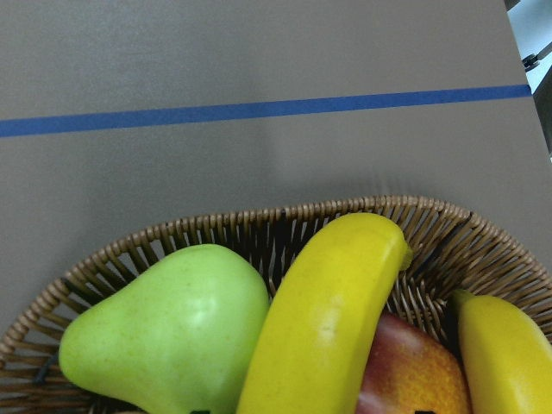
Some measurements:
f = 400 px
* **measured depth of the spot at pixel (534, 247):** 0.27 meters
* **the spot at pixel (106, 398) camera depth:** 0.19 meters
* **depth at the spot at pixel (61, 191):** 0.22 meters
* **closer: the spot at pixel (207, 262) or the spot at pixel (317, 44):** The spot at pixel (207, 262)
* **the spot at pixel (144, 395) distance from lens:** 0.15 meters
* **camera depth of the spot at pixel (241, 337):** 0.15 meters
